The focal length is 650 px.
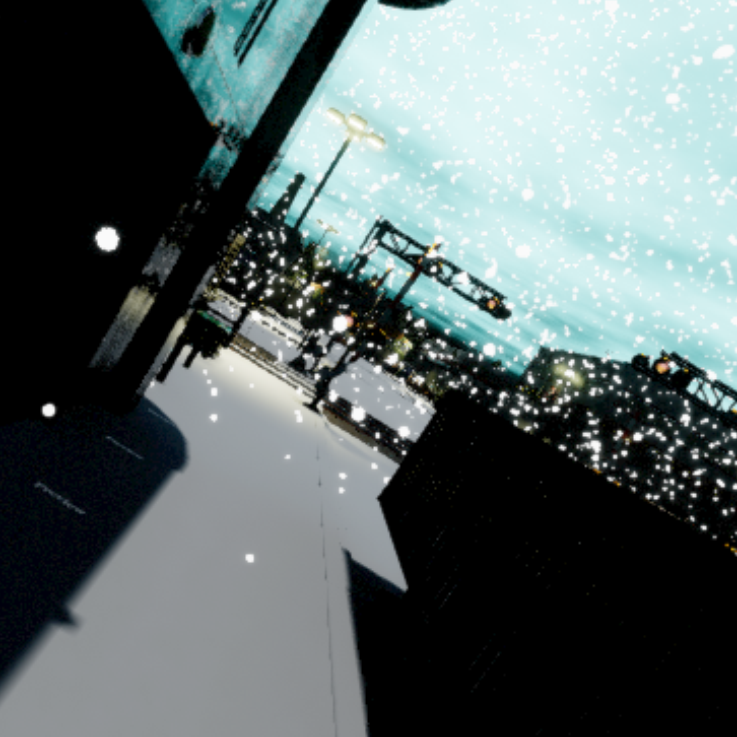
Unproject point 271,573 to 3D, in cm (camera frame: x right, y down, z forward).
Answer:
(-132, 272, 842)

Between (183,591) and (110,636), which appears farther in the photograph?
(183,591)

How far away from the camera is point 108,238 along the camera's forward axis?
4.80 m

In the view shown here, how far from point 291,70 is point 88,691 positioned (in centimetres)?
900

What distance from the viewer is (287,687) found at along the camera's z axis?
623 centimetres

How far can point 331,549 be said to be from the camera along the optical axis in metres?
10.7

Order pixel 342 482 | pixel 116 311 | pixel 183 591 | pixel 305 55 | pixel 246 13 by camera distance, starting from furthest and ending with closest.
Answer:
pixel 342 482 → pixel 305 55 → pixel 116 311 → pixel 246 13 → pixel 183 591

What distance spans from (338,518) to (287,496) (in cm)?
186

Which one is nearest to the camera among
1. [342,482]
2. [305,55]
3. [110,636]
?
[110,636]

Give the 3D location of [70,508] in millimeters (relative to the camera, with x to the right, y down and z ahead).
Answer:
(-3276, 1545, 6644)

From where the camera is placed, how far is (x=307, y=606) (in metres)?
8.22

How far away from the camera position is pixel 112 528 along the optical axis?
682 cm

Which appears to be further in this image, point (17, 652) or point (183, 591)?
point (183, 591)

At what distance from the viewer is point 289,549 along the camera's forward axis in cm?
964

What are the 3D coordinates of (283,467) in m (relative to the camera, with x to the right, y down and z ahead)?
(-1.90, 2.16, 13.80)

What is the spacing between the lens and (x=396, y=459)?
26.7m

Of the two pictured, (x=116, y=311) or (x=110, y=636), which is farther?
(x=116, y=311)

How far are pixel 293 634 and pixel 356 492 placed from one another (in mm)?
9930

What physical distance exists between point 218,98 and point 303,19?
2595mm

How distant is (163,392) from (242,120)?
6472 millimetres

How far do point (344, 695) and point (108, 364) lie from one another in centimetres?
594

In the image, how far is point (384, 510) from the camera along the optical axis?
36.6ft

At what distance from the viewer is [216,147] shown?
861 centimetres
